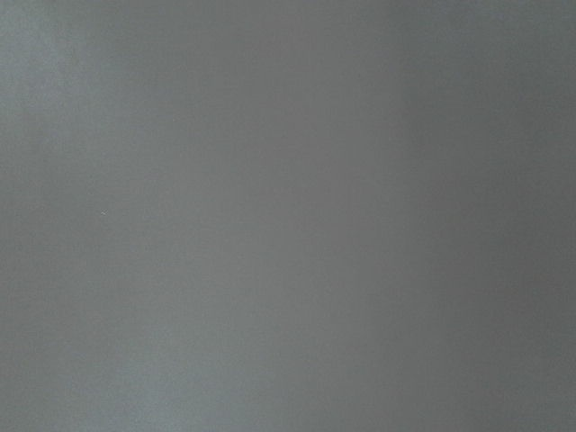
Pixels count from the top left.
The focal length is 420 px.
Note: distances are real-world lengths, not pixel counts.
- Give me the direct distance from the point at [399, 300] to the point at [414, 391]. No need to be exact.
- 83 millimeters
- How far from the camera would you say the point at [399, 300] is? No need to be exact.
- 373 millimeters
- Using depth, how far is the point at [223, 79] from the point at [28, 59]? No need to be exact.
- 180 millimeters
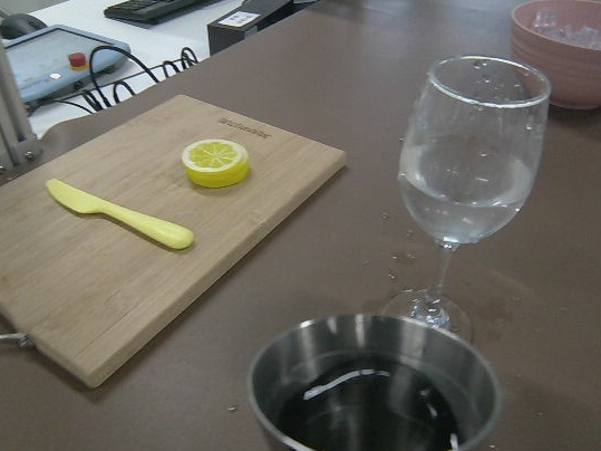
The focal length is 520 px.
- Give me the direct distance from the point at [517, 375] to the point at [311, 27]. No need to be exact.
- 706 millimeters
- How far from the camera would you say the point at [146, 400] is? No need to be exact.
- 343 millimeters
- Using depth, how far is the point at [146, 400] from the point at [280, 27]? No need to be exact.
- 710 millimeters
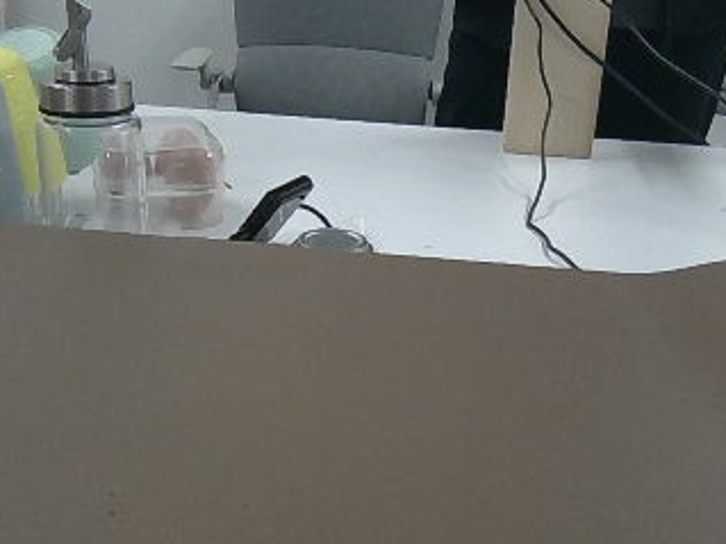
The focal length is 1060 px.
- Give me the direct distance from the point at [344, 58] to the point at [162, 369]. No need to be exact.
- 1848 millimeters
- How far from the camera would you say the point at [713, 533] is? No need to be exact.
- 330 millimeters
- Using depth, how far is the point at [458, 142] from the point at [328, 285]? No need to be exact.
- 678 millimeters
